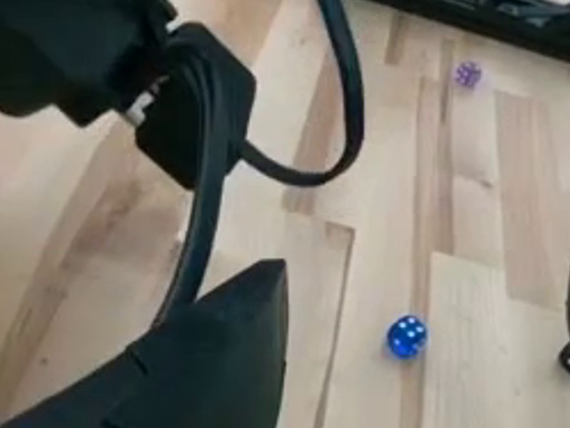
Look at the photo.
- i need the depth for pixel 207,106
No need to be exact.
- 249 millimeters
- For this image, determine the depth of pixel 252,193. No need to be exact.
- 412 millimeters
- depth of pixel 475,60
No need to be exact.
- 577 millimeters
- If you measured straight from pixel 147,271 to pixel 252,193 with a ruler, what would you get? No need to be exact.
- 80 millimeters
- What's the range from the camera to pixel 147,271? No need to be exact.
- 359 millimeters
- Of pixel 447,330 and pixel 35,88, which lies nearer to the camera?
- pixel 35,88
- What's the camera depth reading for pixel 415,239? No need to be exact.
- 412 millimeters
